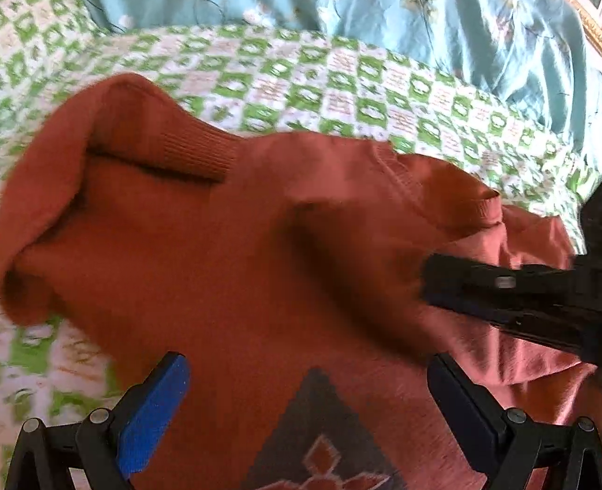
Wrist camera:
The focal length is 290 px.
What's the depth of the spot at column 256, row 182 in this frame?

20.8 cm

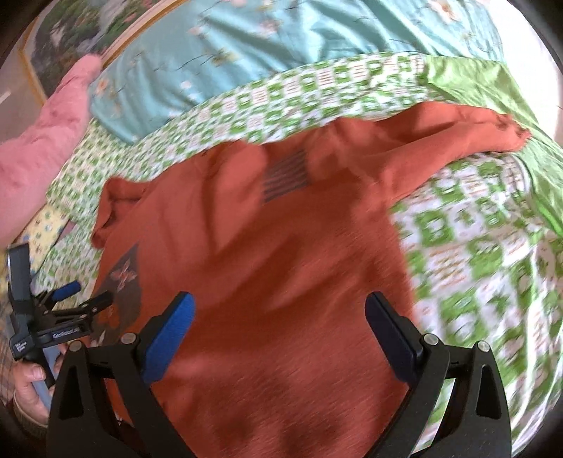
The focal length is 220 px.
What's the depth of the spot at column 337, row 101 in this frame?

37.2 cm

